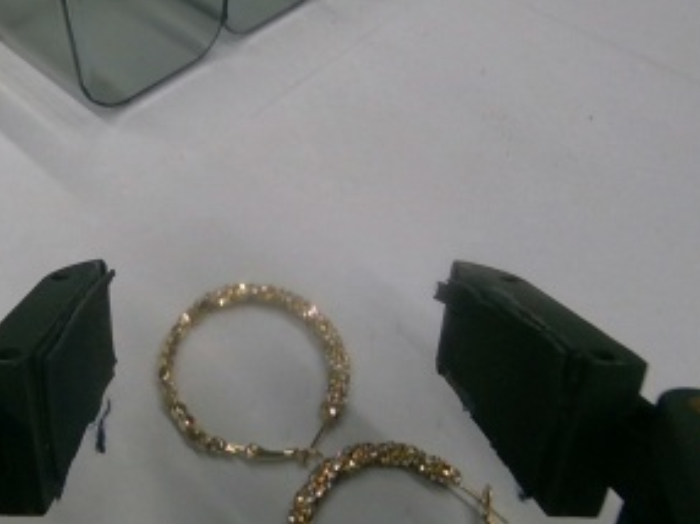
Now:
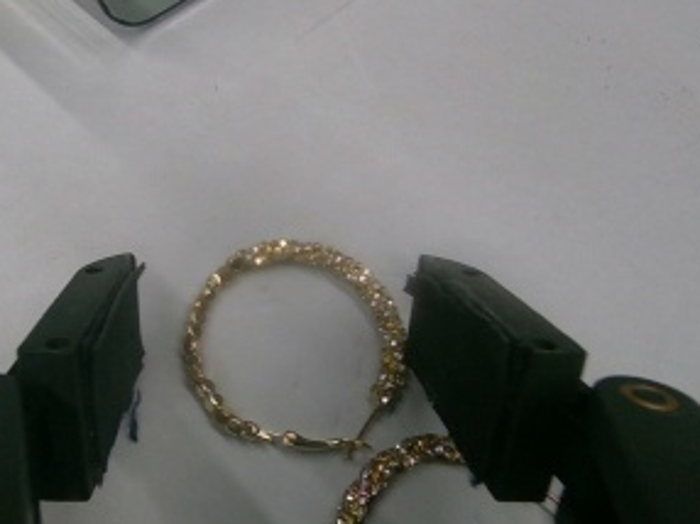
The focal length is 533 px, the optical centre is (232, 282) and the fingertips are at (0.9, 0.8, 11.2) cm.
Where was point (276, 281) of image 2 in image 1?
[237, 319]
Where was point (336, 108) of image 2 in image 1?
[285, 174]
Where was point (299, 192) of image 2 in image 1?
[256, 243]
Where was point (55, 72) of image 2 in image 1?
[42, 146]
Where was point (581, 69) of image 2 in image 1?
[487, 140]
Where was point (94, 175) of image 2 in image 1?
[77, 232]
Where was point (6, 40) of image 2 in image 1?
out of view
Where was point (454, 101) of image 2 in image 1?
[384, 167]
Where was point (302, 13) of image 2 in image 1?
[254, 95]
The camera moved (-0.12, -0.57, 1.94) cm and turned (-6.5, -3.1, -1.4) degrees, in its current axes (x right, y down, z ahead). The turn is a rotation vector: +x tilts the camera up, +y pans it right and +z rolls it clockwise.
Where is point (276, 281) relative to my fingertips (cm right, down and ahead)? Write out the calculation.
Same point in image 1: (237, 319)
Lens distortion: small
Without the rotation = (237, 319) rotated by (6.5, 3.1, 1.4) degrees = (266, 259)
Disparity in y = 259 − 281 = -22 px
Pixels from centre = 259 − 282 = -23 px
Depth = (focal length × move down − pixels from centre × move ahead) ÷ disparity = (533 × (-0.57) − (-23) × 1.94) ÷ (-22) = (-303.81 − (-44.62)) ÷ (-22) = -259.19 ÷ (-22) = 11.8 cm
Right of the camera = (x − centre x) × depth ÷ focal length = (276 − 232) × 11.8 ÷ 533 = 1.0 cm
Down from the camera = (y − centre y) × depth ÷ focal length = (281 − 282) × 11.8 ÷ 533 = 0.0 cm
From the fingertips = (right, down, depth) − fingertips = (1.0, 0.0, 11.8) − (0.9, 0.8, 11.2) = (0.1, -0.8, 0.6) cm
If I closed now, would that point be between the fingertips? maybe
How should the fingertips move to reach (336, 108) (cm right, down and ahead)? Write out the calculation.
Same point in image 1: (285, 174)
Lens distortion: small
Without the rotation = (285, 174) rotated by (6.5, 3.1, 1.4) degrees = (320, 110)
Disparity in x = 320 − 336 = -16 px
Pixels from centre = 320 − 232 = 88 px
Depth = (focal length × move right − pixels from centre × move ahead) ÷ disparity = (533 × (-0.12) − 88 × 1.94) ÷ (-16) = (-63.96 − 170.72) ÷ (-16) = -234.68 ÷ (-16) = 14.7 cm
Right of the camera = (x − centre x) × depth ÷ focal length = (336 − 232) × 14.7 ÷ 533 = 2.9 cm
Down from the camera = (y − centre y) × depth ÷ focal length = (108 − 282) × 14.7 ÷ 533 = -4.8 cm
From the fingertips = (right, down, depth) − fingertips = (2.9, -4.8, 14.7) − (0.9, 0.8, 11.2) = (2.0, -5.6, 3.5) cm
If I closed now, would that point be between the fingertips? no
